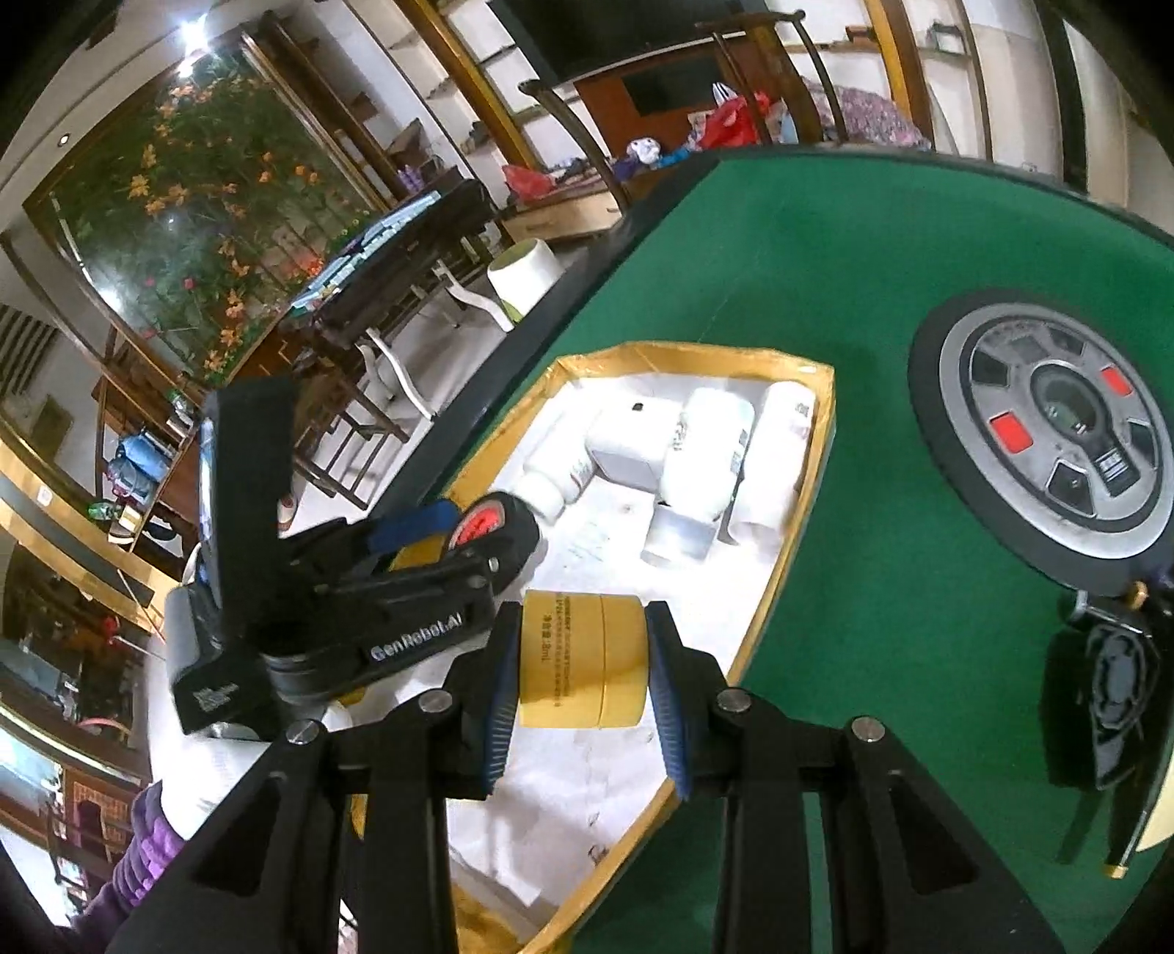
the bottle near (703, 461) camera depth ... 18.8 centimeters.
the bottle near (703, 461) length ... 7.8 centimeters.
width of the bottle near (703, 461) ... 3.2 centimeters.
